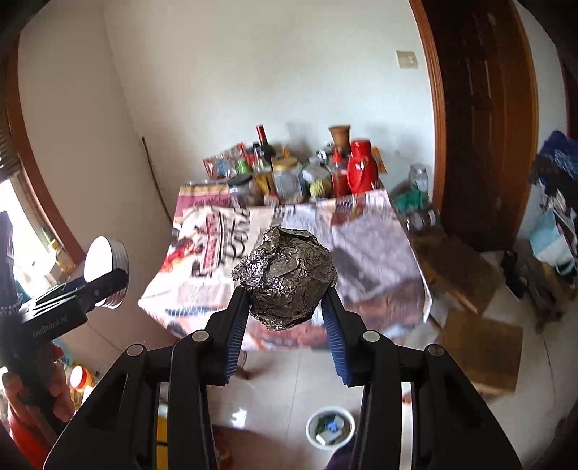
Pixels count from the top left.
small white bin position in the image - (331, 427)
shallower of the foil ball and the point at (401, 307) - the foil ball
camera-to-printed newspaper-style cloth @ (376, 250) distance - 19.8 in
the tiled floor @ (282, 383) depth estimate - 36.5 in
